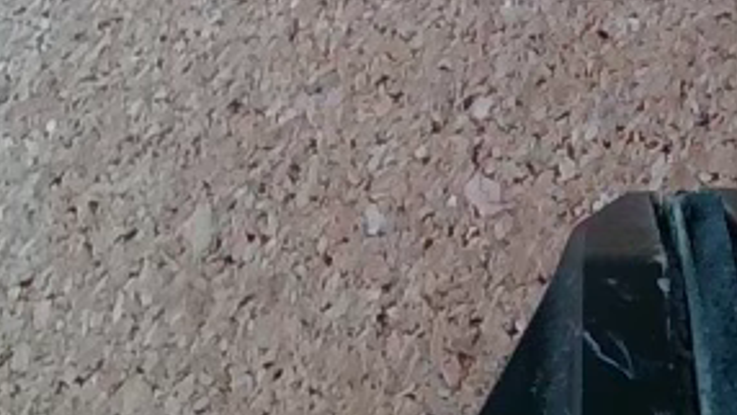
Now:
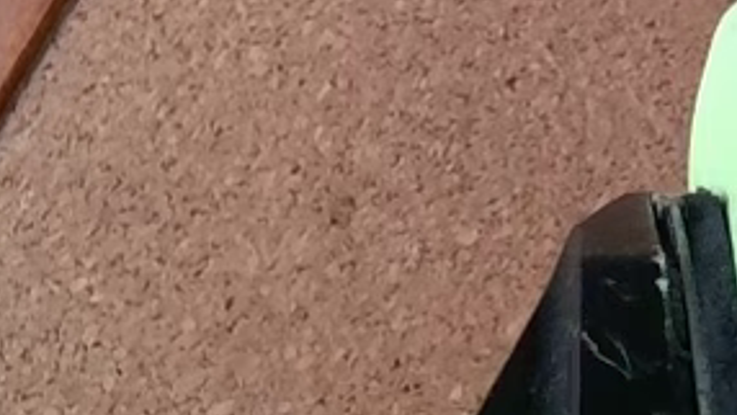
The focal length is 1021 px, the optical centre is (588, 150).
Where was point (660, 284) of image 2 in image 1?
on the gripper
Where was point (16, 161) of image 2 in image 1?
out of view
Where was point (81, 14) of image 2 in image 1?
out of view
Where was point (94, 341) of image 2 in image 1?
out of view
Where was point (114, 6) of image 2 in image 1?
out of view
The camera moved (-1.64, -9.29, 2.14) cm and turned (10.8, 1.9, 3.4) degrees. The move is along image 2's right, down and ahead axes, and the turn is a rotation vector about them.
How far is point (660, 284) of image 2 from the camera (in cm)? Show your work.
Same point in image 1: it moves with the camera, so can't triangulate
Estimated depth ≈ 7.4 cm
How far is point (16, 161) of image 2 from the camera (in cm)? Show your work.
Same point in image 1: out of view, so can't triangulate
Estimated depth ≈ 18.6 cm
